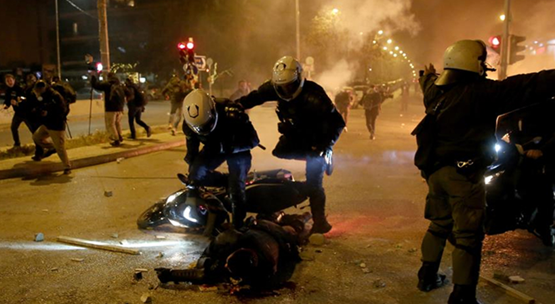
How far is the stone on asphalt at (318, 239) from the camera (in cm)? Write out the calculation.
Edge pixels: (309, 240), (326, 240)
Real size ~ 17.8 cm
Size in the image = 326 - 309 = 17 px
Focal length ~ 490 px
Distance = focal length * real size / size in the image = 490 * 17.8 / 17 = 513.1 cm
